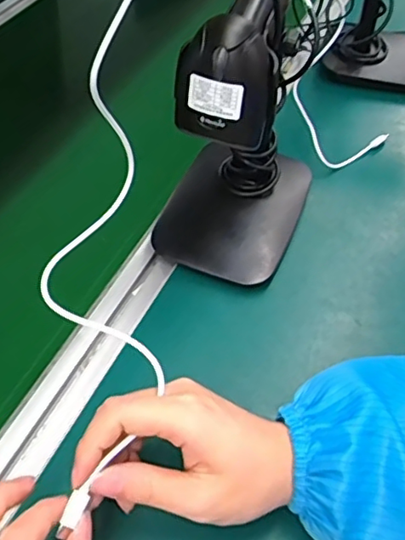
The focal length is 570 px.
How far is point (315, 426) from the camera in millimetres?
378

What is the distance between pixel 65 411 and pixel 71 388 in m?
0.020

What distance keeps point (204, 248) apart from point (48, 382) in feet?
0.586

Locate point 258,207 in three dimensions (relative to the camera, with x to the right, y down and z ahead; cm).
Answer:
(5.4, -6.2, 55.4)

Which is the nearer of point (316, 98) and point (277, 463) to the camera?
point (277, 463)

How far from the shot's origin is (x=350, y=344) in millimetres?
491

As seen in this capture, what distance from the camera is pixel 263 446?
0.363 meters

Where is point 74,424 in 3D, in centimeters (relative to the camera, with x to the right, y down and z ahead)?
(-9.7, 11.5, 44.8)

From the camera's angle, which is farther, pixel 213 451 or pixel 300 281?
pixel 300 281

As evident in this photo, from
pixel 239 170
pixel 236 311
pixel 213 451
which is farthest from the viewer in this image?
pixel 239 170

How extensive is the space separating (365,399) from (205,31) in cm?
25.6

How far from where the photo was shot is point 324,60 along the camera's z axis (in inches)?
28.42

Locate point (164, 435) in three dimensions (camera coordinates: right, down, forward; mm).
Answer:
(-22, 94, 344)

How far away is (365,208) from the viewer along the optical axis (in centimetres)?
58.9

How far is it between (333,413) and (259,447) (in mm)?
53

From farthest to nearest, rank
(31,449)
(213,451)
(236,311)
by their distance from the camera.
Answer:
(236,311) → (31,449) → (213,451)

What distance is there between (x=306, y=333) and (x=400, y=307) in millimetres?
90

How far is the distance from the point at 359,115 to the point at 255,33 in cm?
37.1

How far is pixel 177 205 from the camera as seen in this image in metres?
0.544

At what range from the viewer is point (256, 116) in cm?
39.5

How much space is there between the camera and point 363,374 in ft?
1.326

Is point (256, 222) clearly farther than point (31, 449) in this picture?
Yes

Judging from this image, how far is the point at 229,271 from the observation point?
52.3cm
